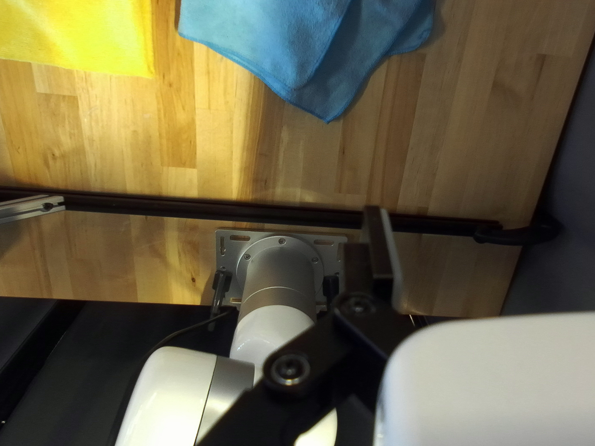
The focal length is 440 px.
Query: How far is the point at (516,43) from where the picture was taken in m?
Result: 0.522 m
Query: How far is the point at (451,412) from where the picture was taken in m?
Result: 0.063 m
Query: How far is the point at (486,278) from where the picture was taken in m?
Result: 0.656 m
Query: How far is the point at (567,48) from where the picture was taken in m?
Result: 0.519 m
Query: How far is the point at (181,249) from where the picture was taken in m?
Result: 0.626 m
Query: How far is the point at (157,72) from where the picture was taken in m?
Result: 0.530 m
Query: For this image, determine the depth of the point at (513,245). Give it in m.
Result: 0.579 m
